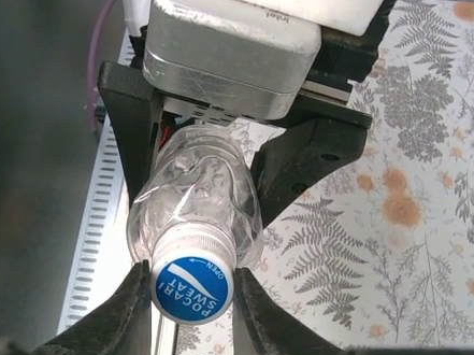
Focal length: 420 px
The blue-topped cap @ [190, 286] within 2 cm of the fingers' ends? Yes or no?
yes
